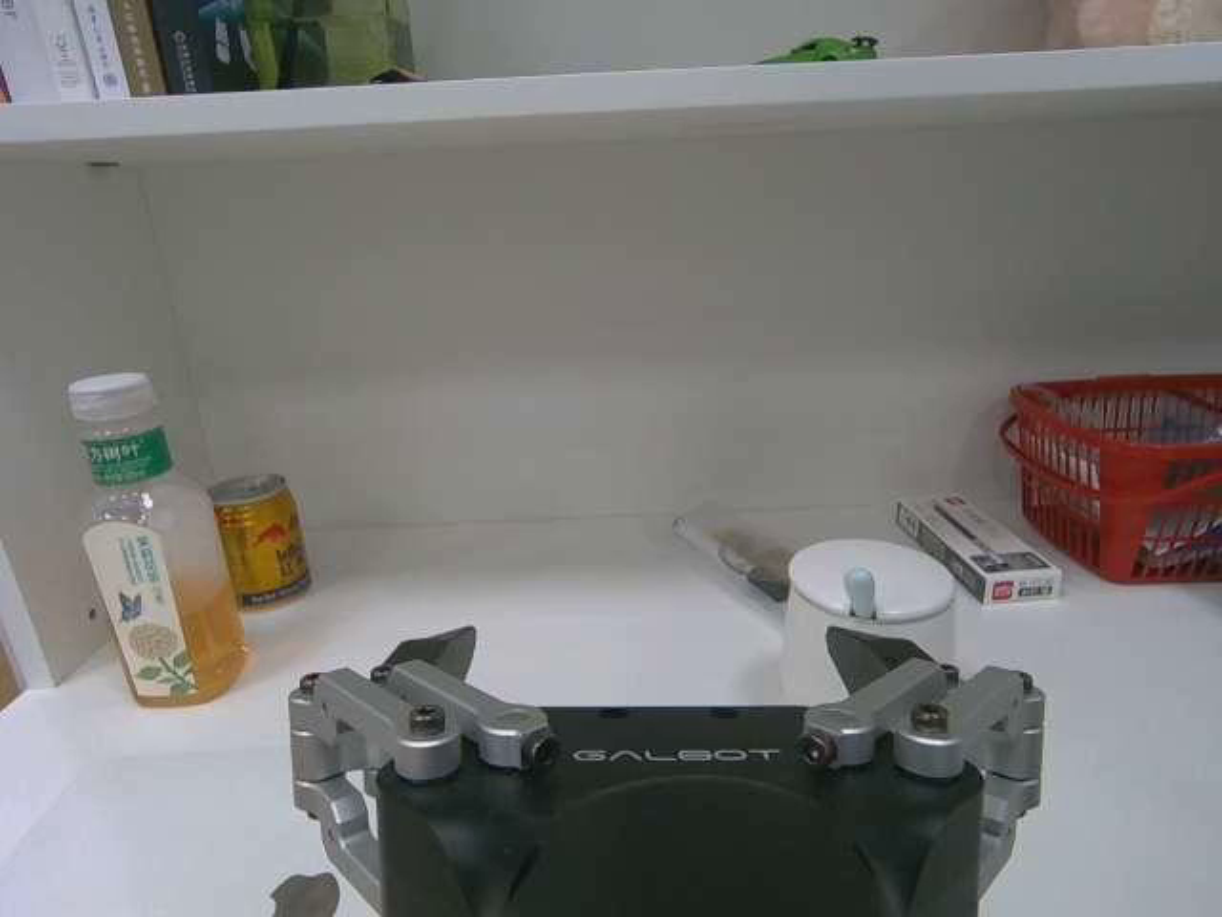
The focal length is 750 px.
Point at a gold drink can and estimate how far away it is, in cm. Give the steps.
Location: (258, 543)
Opposite edges: (248, 478), (278, 599)
Span in pixels = √((278 − 248)² + (599 − 478)²) = 125 px
Actual span ≈ 9.6 cm
Depth = focal length × actual span / span in pixels = 750 × 9.6 / 125 = 57.6 cm
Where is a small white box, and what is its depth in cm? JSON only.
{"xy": [978, 551], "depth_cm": 56.8}
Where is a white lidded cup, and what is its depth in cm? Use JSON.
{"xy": [869, 618], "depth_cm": 36.3}
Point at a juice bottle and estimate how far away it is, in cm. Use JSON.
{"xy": [157, 554], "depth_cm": 43.3}
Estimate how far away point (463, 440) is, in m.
0.690
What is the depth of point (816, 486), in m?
0.706
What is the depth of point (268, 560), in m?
0.565
